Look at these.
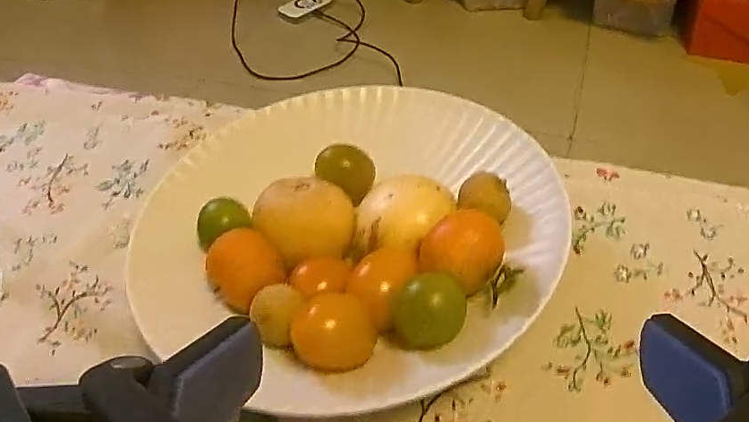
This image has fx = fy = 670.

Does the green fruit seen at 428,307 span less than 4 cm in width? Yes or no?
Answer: Yes
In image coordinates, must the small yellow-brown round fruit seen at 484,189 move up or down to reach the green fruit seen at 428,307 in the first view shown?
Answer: down
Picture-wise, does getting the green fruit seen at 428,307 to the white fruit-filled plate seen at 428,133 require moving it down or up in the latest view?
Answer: up
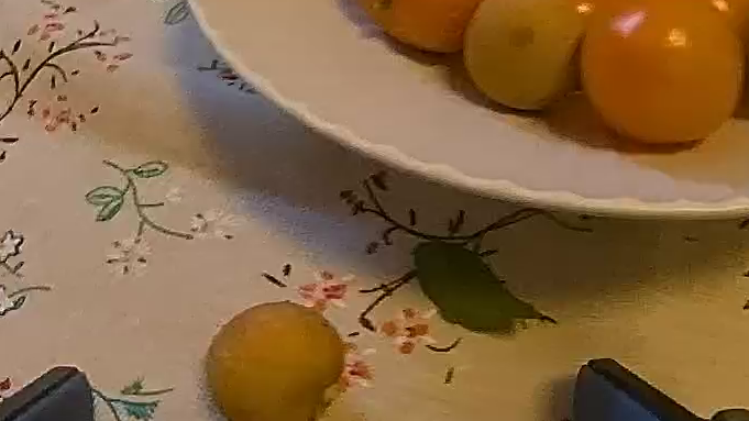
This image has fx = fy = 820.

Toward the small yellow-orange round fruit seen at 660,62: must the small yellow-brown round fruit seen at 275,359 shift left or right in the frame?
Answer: right
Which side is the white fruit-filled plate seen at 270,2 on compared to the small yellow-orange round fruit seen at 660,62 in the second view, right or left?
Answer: left
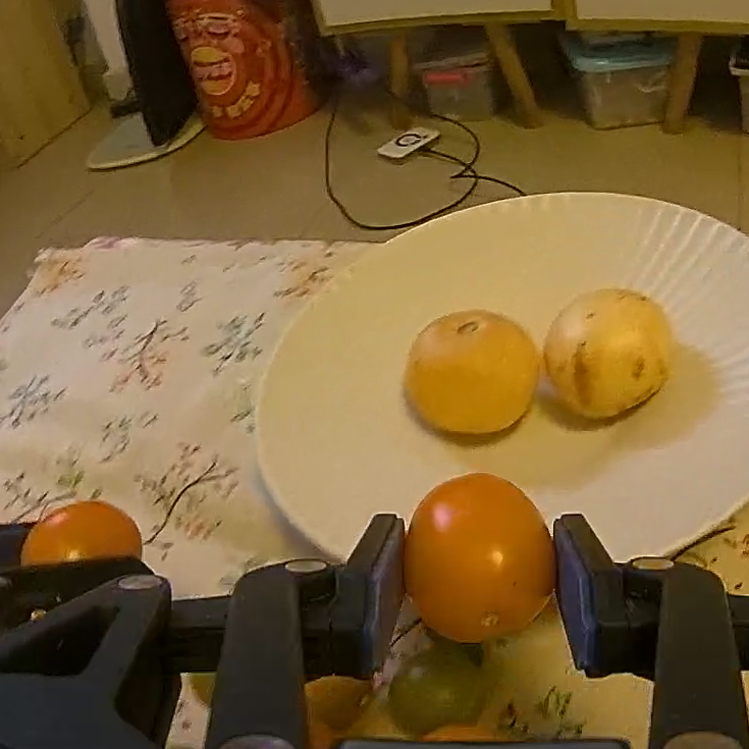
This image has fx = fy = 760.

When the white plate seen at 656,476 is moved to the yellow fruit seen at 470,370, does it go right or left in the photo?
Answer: left
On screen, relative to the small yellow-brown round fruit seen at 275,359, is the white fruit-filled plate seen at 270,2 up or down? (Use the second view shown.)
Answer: up
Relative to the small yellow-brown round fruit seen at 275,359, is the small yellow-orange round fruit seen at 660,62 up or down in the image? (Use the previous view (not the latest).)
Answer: up
